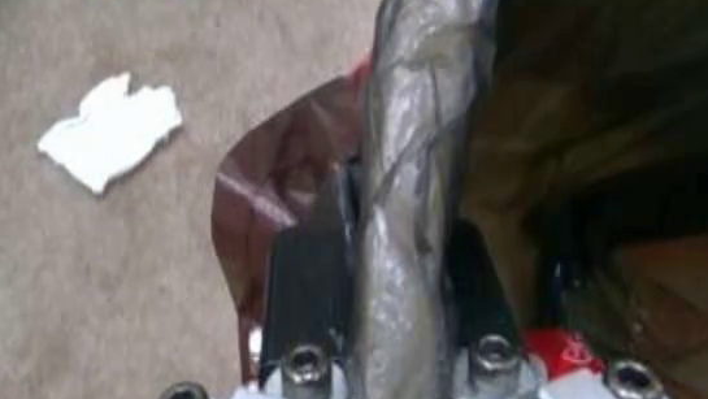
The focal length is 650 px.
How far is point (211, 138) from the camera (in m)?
0.634
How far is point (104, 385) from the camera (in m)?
0.461
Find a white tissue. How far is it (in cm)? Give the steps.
Location: (117, 126)
Edge pixels: (68, 171), (157, 87)
Size in pixels = √((157 - 68)² + (171 - 87)²) = 122 px
True size ≈ 11.3 cm
Distance from the camera = focal length × true size / size in pixels = 650 × 11.3 / 122 = 60.2 cm
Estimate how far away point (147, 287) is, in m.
0.516
